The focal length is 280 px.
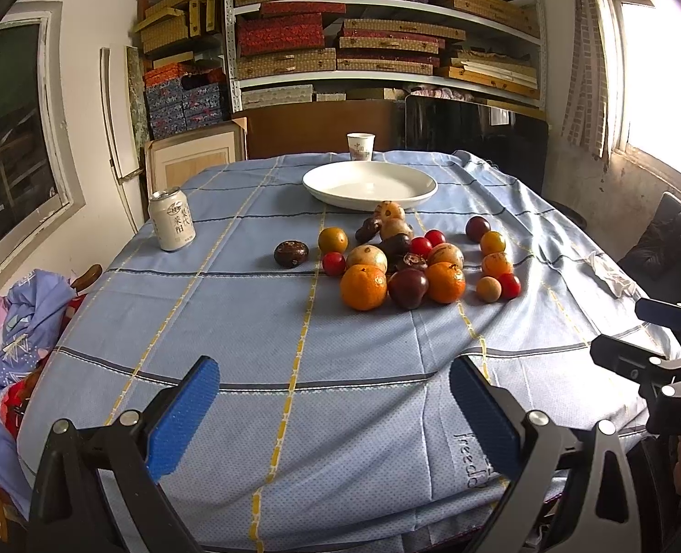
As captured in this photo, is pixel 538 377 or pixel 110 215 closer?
pixel 538 377

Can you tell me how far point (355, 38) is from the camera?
3.581ft

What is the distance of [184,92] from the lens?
4.045ft

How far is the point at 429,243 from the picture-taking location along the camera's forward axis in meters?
0.346

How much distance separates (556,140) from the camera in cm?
124.7

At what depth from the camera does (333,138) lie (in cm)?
141.6

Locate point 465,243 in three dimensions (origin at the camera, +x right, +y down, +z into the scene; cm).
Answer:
(18.6, -4.9, 39.0)

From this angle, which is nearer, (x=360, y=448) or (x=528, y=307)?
(x=360, y=448)

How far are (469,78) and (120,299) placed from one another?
1.777 m

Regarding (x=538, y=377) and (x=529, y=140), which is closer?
(x=538, y=377)

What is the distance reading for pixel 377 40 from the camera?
3.594ft

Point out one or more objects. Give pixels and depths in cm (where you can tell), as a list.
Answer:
- chair [87,277]
- drink can [171,219]: 36.3 cm
- empty white plate [370,186]: 56.5 cm
- paper cup [361,145]: 67.1 cm

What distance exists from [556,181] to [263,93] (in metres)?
1.865

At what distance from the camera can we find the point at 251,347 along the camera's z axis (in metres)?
0.241

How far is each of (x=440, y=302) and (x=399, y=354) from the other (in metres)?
0.087

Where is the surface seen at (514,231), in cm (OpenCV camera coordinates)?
(30.3, -7.9, 42.0)

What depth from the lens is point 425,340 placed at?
9.37 inches

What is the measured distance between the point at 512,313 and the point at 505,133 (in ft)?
5.165
